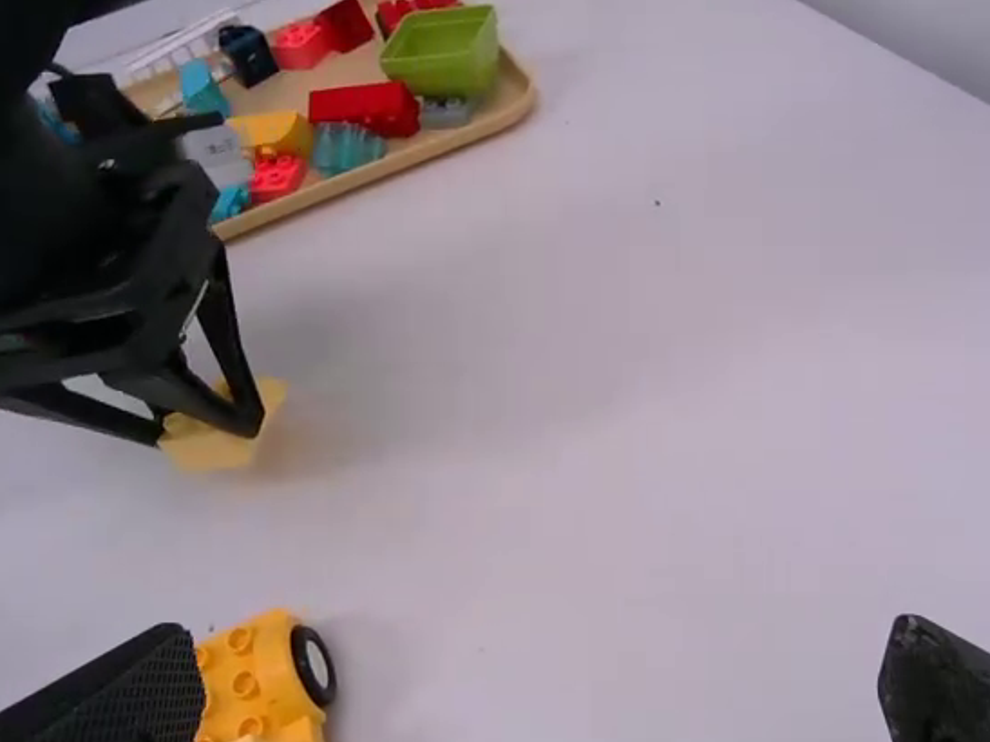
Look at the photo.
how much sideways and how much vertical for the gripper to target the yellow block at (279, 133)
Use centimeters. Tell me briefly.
16.2 centimetres left and 3.0 centimetres up, roughly.
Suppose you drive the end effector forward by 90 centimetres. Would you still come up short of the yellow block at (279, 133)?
Nope
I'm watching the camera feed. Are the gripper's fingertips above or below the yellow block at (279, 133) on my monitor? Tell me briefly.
The gripper's fingertips appear below the yellow block at (279, 133) in the image.
